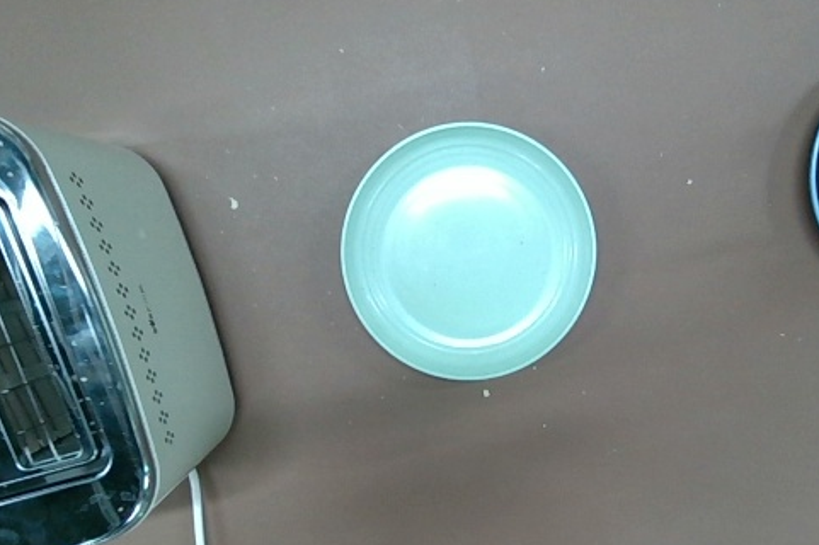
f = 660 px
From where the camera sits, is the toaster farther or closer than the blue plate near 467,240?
closer

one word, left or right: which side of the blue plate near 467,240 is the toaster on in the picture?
left

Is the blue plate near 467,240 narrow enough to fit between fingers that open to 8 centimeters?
no

